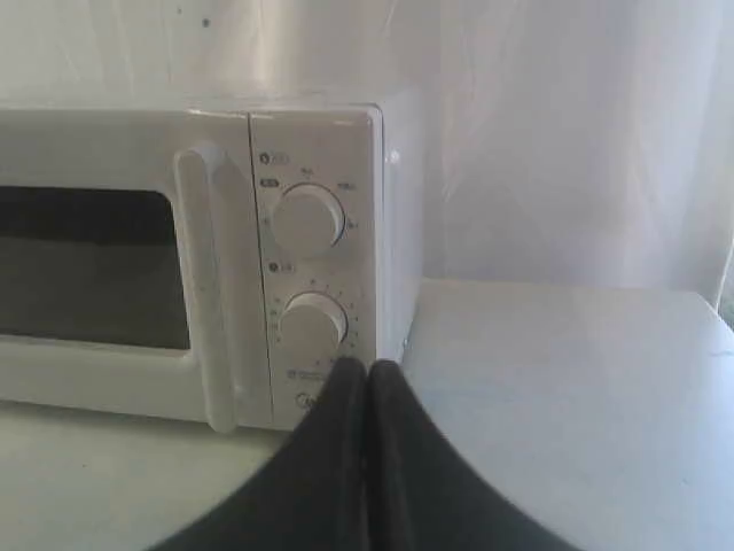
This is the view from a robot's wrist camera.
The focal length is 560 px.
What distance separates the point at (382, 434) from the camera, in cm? 8.9
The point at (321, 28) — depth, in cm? 58.0
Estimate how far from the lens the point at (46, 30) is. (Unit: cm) 64.2
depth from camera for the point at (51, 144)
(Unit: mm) 330
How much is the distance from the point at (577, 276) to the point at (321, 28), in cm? 37.8
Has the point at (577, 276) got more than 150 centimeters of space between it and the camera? no
